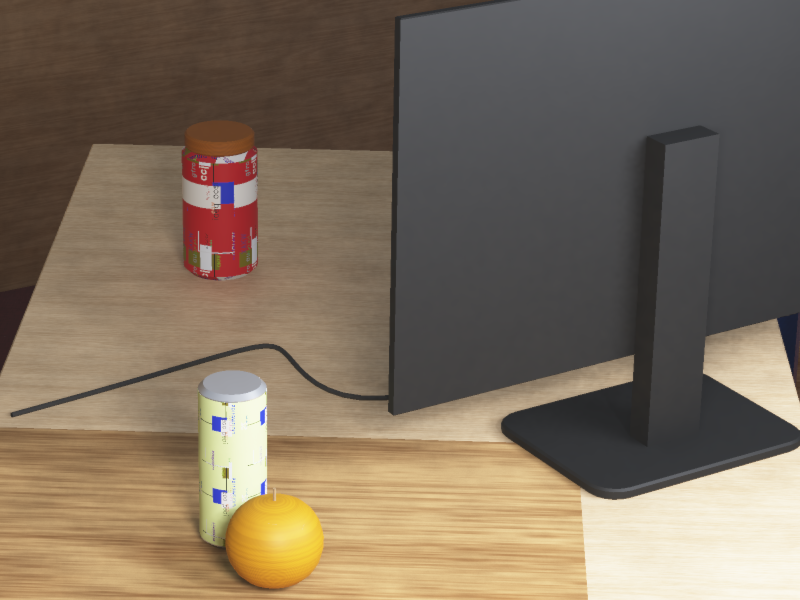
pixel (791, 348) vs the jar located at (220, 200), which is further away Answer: pixel (791, 348)
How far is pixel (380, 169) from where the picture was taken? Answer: 9.3 feet
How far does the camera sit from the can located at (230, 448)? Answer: 6.6 feet
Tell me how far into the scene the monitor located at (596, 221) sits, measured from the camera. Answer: 6.9 feet
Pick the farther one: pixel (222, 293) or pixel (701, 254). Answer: pixel (222, 293)
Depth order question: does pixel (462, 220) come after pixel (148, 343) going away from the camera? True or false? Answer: false
